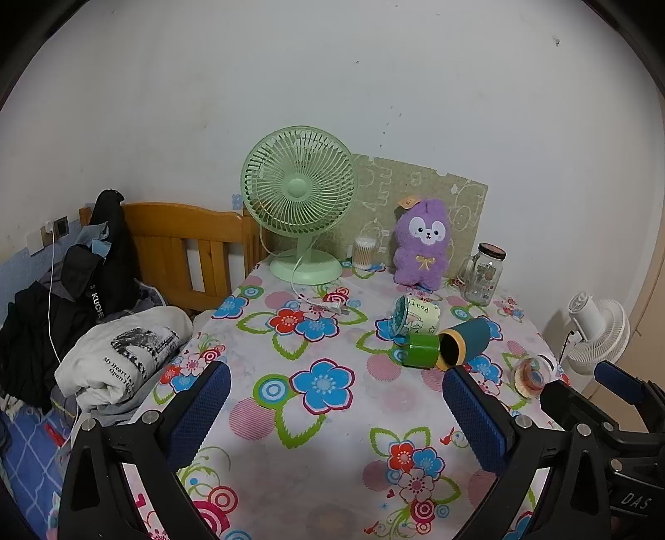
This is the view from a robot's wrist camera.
If you stretched a string from the small green cup seen at (422, 349) straight to the cotton swab box seen at (364, 254), how long would it be?

34.8 cm

Of the green desk fan seen at (299, 200) and the purple plush seen at (424, 245), which one is farther from the camera?

The purple plush

Distance from the green desk fan seen at (299, 200) to the spot at (359, 460)?

40.5 cm

What depth does the camera see the cotton swab box seen at (364, 254) at?

64.0 cm

Give me the depth of the spot at (444, 254).

57.8 cm

Of the small green cup seen at (422, 349) and the flowered tablecloth seen at (333, 436), which one is farther from the camera?

The small green cup

the spot at (469, 261) vs the spot at (270, 202), which is further away

The spot at (469, 261)

